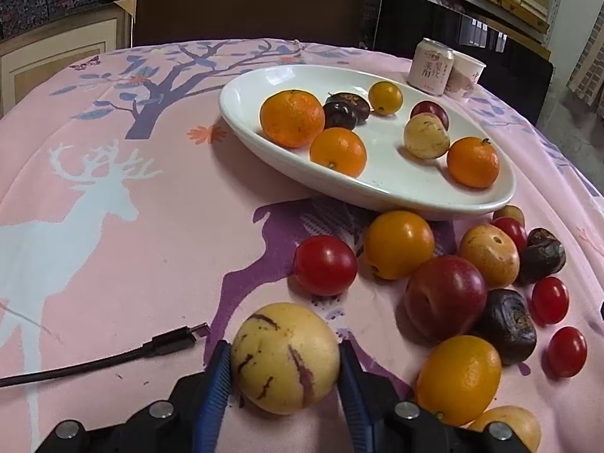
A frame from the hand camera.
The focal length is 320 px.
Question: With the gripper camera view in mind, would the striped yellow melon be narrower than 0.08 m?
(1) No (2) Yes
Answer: 2

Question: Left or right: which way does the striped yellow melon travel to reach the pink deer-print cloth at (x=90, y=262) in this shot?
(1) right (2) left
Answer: 2

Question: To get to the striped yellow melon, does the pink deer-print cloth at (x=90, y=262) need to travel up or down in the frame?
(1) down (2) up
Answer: 1

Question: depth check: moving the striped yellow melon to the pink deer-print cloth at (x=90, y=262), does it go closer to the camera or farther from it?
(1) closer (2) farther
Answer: 2

